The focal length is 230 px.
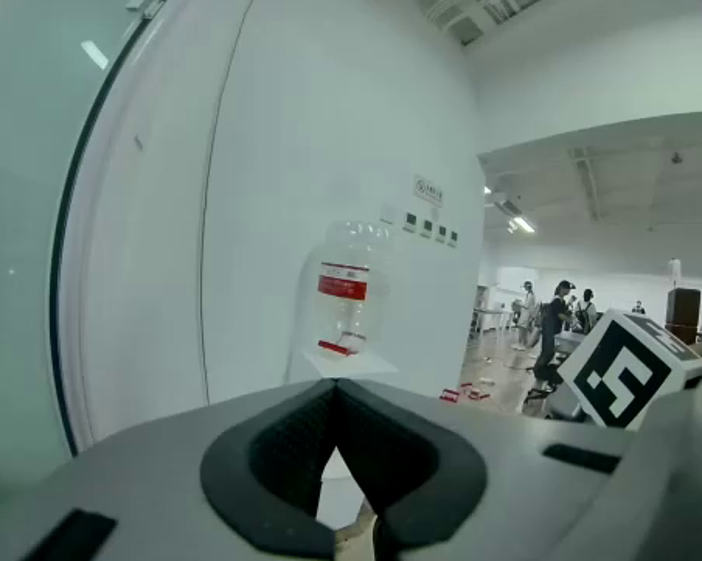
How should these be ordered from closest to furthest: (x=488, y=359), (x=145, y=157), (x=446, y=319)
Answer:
(x=145, y=157), (x=446, y=319), (x=488, y=359)

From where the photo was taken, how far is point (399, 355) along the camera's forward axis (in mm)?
1172

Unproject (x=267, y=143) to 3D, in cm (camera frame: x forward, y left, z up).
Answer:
(74.0, 29.8, 49.6)

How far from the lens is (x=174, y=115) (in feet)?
1.82

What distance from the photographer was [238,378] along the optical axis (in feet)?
2.49

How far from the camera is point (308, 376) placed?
716 mm

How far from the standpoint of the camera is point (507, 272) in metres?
5.09

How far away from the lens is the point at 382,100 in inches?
39.10

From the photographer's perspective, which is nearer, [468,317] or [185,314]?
[185,314]

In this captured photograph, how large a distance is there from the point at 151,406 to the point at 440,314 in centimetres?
141.8

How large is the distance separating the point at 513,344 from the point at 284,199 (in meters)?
5.45

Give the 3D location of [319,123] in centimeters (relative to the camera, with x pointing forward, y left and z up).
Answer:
(83.6, 12.4, 64.1)

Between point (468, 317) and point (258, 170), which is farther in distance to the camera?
point (468, 317)

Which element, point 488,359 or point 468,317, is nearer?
point 468,317

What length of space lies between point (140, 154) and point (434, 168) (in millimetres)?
1354

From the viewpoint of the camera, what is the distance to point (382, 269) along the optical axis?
734 mm

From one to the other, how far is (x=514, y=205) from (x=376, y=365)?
4.52 m

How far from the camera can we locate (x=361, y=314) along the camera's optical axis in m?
0.73

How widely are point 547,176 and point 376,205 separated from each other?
4.18 m

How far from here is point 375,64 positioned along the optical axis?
0.95 meters

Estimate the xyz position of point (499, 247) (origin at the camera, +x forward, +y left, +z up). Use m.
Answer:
(5.053, -3.521, 0.743)

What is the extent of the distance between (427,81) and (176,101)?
1413mm

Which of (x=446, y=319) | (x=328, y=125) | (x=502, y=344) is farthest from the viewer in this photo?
(x=502, y=344)
